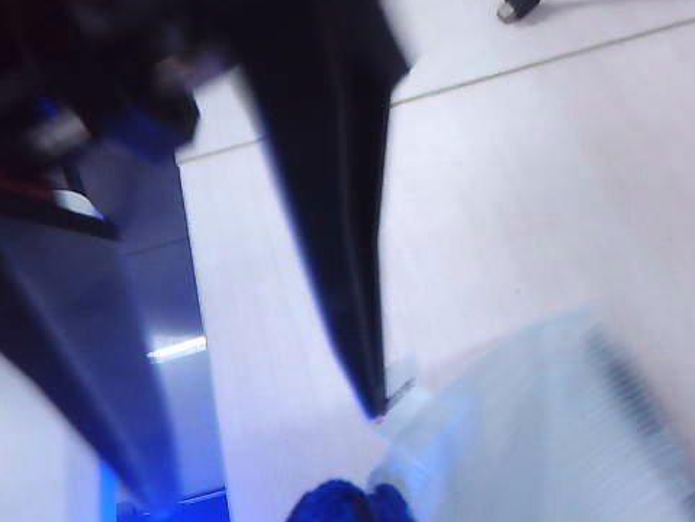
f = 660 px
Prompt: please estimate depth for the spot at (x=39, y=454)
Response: around 0.38 metres

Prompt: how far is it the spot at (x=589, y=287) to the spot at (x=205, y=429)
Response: around 0.23 metres

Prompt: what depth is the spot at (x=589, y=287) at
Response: around 0.37 metres

